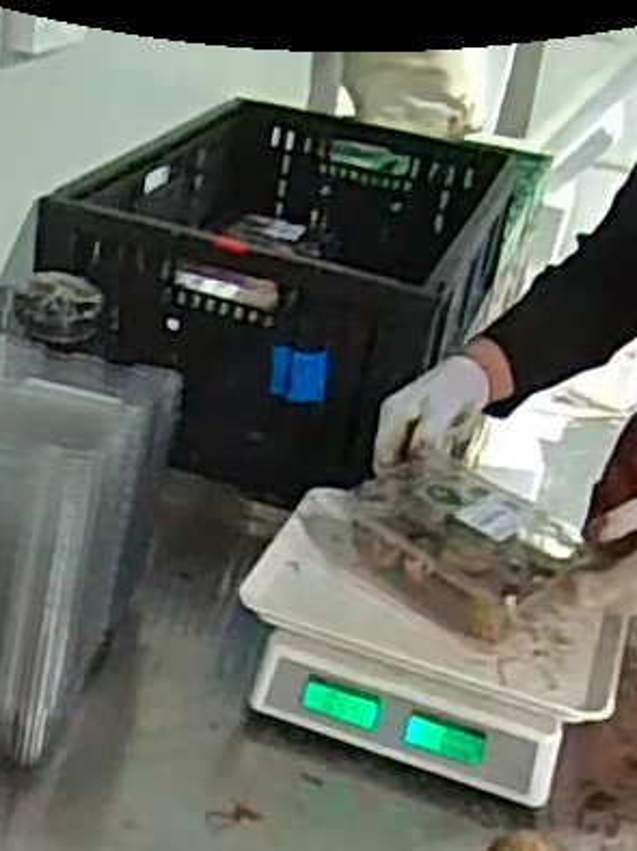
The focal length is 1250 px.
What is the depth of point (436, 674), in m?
0.925
